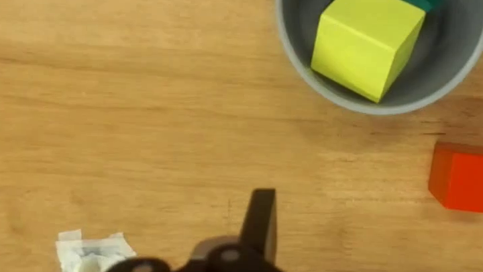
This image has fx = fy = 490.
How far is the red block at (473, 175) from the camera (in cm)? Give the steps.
Real span ≈ 3.0 cm
Edges: (469, 210), (477, 147)
Span in the image = sqrt((477 - 469)^2 + (210 - 147)^2) = 64 px
Distance = focal length * real span / span in the image = 490 * 3.0 / 64 = 23.0 cm
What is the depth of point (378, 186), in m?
0.265
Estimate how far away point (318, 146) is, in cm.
26.1
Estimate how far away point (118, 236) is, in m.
0.268
